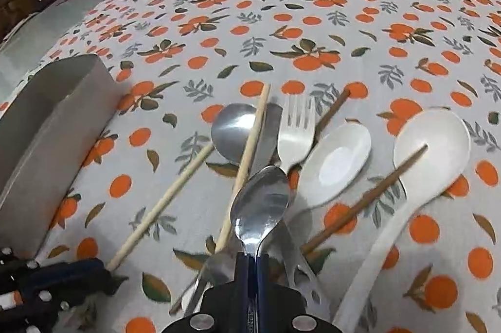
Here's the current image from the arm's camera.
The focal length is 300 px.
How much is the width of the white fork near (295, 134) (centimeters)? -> 2.5 centimeters, roughly.
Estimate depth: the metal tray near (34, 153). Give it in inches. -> Somewhere near 7.4 inches.
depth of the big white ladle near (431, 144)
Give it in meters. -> Looks like 0.175 meters.
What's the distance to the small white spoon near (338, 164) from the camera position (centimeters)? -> About 18.2 centimeters.
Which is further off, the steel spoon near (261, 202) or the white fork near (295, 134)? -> The farther one is the white fork.
